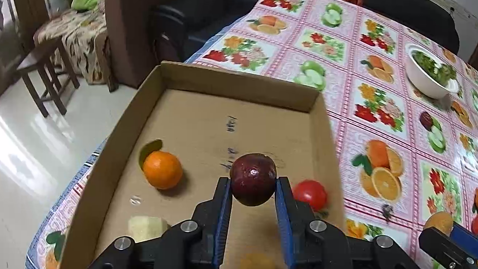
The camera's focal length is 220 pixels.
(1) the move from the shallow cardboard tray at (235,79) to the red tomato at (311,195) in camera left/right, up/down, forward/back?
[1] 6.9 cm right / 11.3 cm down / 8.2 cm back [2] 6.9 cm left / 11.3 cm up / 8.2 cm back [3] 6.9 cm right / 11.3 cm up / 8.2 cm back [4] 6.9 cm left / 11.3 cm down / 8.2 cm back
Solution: 1
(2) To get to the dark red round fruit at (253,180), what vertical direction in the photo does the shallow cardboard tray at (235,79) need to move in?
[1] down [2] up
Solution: 1
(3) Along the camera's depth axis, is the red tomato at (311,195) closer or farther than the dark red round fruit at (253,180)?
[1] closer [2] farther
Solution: 2
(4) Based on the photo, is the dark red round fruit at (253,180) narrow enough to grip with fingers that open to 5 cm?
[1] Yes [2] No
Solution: 1
